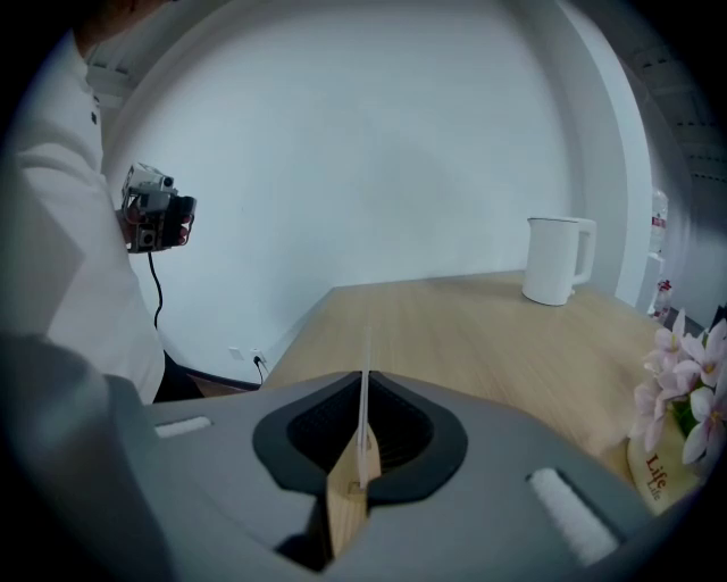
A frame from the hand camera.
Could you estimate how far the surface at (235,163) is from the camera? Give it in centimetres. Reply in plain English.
The distance from the camera to the surface at (235,163) comes out to 54.3 centimeters.
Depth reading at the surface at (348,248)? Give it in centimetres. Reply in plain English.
The surface at (348,248) is at a depth of 64.1 centimeters.
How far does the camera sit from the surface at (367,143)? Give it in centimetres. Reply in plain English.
In camera coordinates, the surface at (367,143) has a depth of 49.5 centimeters.
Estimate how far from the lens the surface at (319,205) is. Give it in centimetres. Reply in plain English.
The distance from the camera to the surface at (319,205) comes out to 59.1 centimeters.
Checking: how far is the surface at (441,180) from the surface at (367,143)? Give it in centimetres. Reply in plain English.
The direct distance between the surface at (441,180) and the surface at (367,143) works out to 28.9 centimeters.
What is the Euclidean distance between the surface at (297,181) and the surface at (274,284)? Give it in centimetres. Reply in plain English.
distance from the surface at (297,181) to the surface at (274,284) is roughly 45.4 centimeters
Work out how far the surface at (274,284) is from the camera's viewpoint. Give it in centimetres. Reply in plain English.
The distance between the lens and the surface at (274,284) is 73.5 centimeters.
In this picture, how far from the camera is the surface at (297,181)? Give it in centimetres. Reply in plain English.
The camera sees the surface at (297,181) at a depth of 56.4 centimeters.
